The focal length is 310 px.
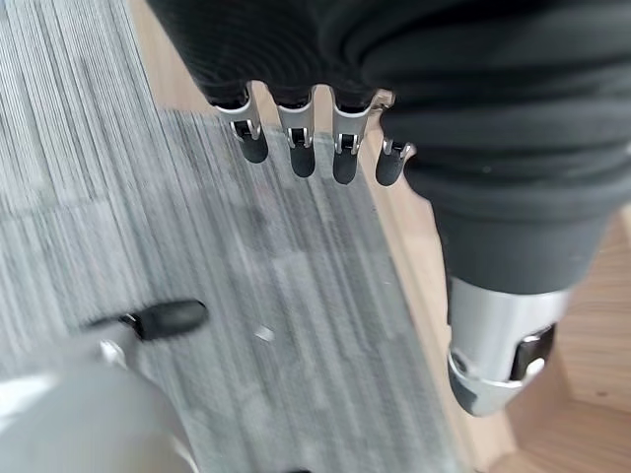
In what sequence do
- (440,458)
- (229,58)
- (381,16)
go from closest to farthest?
(381,16)
(229,58)
(440,458)

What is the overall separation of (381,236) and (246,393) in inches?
16.93

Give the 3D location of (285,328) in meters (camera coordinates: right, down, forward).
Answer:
(-0.073, 0.150, 0.612)

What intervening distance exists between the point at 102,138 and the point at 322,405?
0.64 metres

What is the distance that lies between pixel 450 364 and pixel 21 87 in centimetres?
75.1

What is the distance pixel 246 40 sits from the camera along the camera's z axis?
0.214 ft

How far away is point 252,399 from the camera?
0.57 metres

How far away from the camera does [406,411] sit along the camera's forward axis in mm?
682

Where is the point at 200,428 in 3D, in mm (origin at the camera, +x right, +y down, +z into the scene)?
(-210, 303, 537)

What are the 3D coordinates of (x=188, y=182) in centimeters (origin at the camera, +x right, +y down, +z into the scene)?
(-25.0, -13.2, 58.2)

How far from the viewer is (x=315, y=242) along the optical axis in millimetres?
657

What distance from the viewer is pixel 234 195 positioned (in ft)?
2.00

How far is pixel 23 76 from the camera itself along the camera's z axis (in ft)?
1.69

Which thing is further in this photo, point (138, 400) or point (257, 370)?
point (257, 370)

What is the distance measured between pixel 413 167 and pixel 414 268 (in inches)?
24.82

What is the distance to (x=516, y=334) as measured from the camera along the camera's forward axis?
0.07 m

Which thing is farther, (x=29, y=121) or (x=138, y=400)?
(x=29, y=121)

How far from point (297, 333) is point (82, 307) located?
36.4 centimetres

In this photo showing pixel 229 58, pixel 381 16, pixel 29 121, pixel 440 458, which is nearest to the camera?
pixel 381 16

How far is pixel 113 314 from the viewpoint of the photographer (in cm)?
51.5

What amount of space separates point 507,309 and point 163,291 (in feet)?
1.89

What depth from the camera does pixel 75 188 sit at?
0.52 meters
